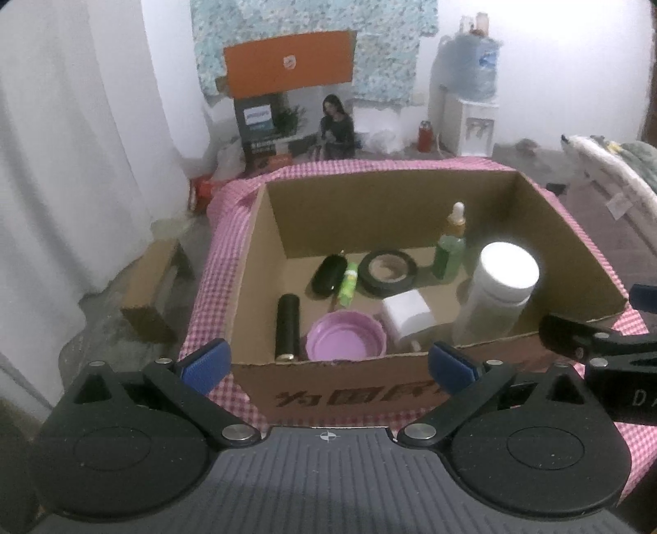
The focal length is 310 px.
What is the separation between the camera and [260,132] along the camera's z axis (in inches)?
40.08

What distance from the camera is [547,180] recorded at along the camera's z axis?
1.390 metres

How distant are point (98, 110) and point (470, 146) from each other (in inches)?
73.14

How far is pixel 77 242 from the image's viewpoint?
84.7 centimetres

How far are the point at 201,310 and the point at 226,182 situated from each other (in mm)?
1100

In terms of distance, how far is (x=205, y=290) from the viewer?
0.351m

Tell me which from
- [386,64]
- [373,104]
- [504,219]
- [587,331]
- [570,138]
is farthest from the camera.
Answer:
[373,104]

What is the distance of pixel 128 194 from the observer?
3.398ft

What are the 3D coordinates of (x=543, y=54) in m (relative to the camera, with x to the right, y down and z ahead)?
(1.315, -1.328, 1.171)

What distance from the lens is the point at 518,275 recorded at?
0.637 feet

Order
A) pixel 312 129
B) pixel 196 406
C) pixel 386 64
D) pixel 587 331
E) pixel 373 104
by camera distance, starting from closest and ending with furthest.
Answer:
pixel 196 406 < pixel 587 331 < pixel 312 129 < pixel 386 64 < pixel 373 104

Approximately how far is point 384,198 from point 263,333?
0.194 metres

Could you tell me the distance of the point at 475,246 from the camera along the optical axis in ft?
1.221

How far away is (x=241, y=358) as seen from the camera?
0.185m

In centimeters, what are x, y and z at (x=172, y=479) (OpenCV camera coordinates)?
(-2.9, 3.9, 4.2)

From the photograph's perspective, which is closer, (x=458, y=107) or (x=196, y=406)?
(x=196, y=406)

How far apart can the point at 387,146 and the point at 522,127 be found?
956mm

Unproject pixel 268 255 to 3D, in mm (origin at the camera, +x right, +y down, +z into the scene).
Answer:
(-58, -15, 291)

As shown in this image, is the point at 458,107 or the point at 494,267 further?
the point at 458,107

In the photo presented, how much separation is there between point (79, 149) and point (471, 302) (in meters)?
1.250

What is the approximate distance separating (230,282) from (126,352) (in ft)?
2.428

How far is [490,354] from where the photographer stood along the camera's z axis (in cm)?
16.7

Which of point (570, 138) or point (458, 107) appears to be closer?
point (570, 138)
